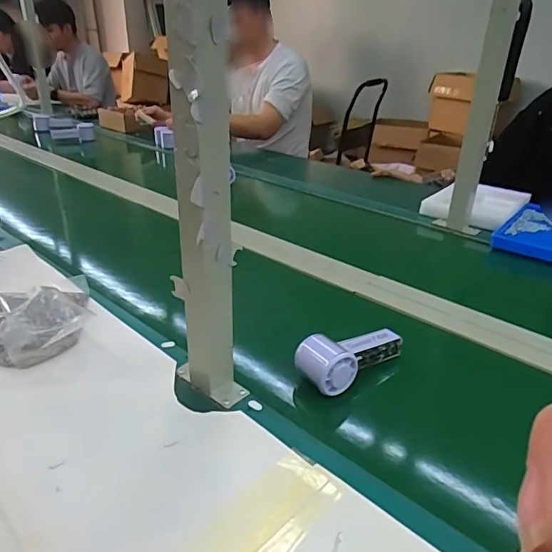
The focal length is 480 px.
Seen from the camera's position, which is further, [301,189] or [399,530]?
[301,189]

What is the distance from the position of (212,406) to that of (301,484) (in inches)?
5.58

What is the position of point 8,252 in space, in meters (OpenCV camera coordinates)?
(-0.493, -0.043, 0.875)

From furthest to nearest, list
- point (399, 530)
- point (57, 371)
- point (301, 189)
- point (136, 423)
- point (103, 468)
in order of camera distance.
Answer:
point (301, 189)
point (57, 371)
point (136, 423)
point (103, 468)
point (399, 530)

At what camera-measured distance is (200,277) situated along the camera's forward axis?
20.09 inches

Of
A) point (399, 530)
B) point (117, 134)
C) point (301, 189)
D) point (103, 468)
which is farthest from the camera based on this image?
point (117, 134)

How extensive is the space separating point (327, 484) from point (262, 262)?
0.520m

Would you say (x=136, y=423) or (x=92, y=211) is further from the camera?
(x=92, y=211)

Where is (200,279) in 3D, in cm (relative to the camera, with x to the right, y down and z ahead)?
(-8.1, 0.4, 51.2)

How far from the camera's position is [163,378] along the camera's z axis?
0.583 metres

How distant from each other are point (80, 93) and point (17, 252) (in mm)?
2078

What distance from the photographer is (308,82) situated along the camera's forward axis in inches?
75.45

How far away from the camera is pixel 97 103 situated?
2550mm

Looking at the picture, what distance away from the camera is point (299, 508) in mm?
430

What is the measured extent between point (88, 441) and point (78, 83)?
101.10 inches

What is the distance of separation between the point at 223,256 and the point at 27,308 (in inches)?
11.11

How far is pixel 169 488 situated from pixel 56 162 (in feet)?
4.364

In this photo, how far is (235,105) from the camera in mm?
2185

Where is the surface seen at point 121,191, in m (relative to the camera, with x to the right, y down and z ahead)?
(-0.418, -0.229, 1.288)

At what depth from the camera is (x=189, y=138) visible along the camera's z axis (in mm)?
427

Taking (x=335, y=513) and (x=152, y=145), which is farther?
(x=152, y=145)

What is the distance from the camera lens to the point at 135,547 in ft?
1.310

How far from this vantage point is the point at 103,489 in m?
0.448
